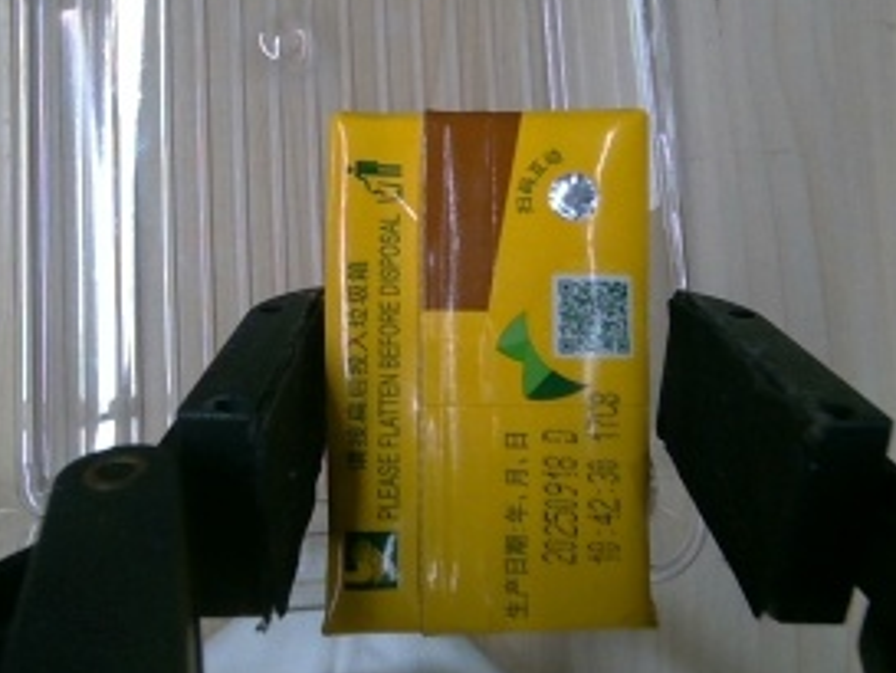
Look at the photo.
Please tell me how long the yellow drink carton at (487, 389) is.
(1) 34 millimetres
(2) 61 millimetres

(2) 61 millimetres

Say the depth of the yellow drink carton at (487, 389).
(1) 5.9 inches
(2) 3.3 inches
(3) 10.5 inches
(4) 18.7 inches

(2) 3.3 inches

